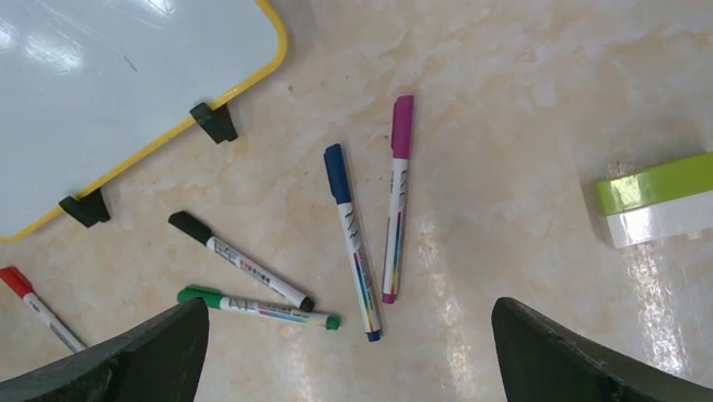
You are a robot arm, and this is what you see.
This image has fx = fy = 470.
[request] Which way is the black clip seen at column 213, row 121, left or right of the gripper jaws?
[reply] Left
[request] the pen seen at column 338, row 182 less than 30 cm from the end effector fingertips
(Y/N)
[reply] Y
[request] Determine if the end effector, advanced 10 cm along its pointing direction, would still be short of the black clip seen at column 213, row 121. (Y/N)
[reply] Y
